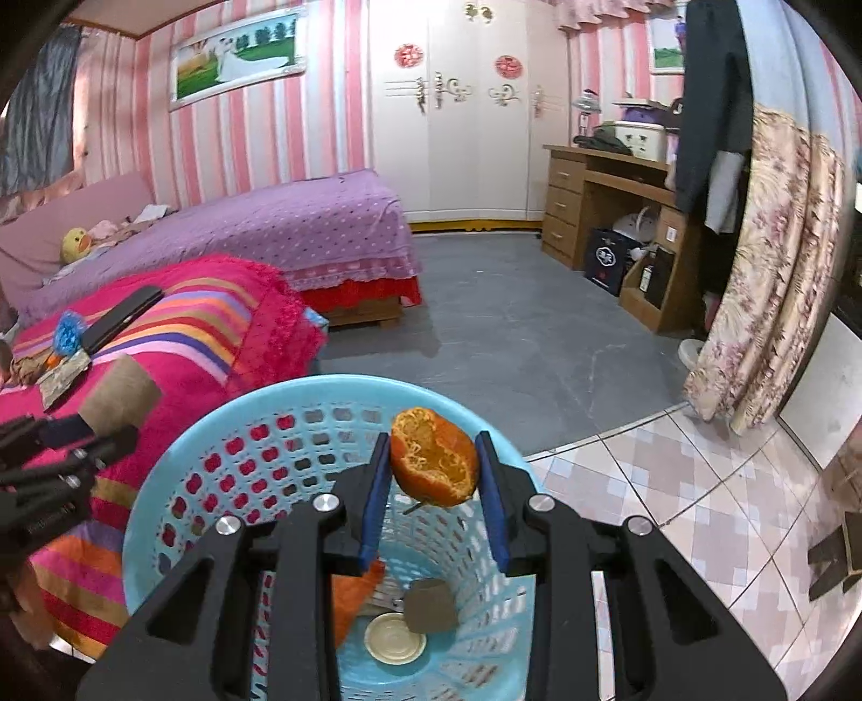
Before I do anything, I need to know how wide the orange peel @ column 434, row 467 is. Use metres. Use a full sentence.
The width of the orange peel @ column 434, row 467 is 0.028 metres.
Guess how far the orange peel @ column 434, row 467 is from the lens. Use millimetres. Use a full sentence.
Along the camera's viewing axis, the orange peel @ column 434, row 467 is 99 millimetres out.
